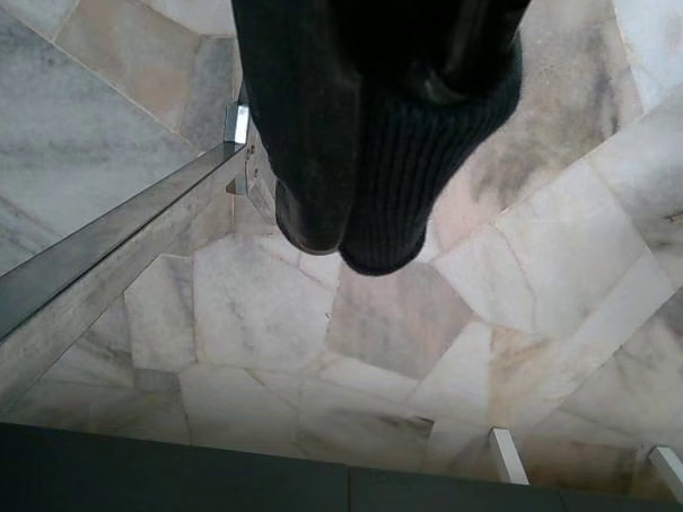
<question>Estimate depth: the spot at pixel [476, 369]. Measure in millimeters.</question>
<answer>907</answer>
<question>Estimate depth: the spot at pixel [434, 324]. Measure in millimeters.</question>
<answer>858</answer>
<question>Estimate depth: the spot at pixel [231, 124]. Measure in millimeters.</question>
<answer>385</answer>
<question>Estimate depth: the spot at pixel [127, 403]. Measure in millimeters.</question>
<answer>946</answer>
